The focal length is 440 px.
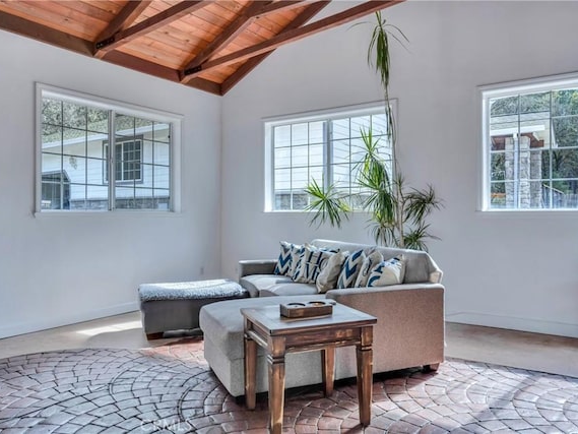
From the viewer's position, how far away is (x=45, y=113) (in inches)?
171

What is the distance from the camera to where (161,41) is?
194 inches

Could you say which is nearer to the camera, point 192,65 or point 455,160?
point 455,160

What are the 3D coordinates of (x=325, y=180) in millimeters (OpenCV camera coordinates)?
(452, -452, 5416)

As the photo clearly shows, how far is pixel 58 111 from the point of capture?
4.47 metres

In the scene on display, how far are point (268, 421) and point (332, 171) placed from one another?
3571 millimetres

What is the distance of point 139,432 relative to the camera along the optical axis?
2187mm

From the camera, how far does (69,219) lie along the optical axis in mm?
4430

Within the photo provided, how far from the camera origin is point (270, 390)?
211cm

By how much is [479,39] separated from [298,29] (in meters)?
1.82

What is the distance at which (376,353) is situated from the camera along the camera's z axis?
111 inches

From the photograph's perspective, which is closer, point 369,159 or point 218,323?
point 218,323

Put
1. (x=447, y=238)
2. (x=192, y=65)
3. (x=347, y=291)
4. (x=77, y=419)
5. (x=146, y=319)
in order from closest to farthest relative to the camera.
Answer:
(x=77, y=419)
(x=347, y=291)
(x=146, y=319)
(x=447, y=238)
(x=192, y=65)

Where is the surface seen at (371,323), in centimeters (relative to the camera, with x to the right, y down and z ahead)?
(42, 55, 225)

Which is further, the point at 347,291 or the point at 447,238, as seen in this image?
the point at 447,238

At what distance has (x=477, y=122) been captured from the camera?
4.36 meters

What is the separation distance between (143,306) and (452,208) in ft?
10.3

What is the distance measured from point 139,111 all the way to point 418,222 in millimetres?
3418

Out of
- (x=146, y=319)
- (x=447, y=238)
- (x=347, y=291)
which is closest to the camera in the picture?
(x=347, y=291)

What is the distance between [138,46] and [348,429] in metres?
4.46

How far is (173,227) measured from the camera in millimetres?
5507

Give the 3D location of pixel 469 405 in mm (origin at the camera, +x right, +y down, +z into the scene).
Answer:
(1037, 1078, 2517)

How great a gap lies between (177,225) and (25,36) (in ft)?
8.35
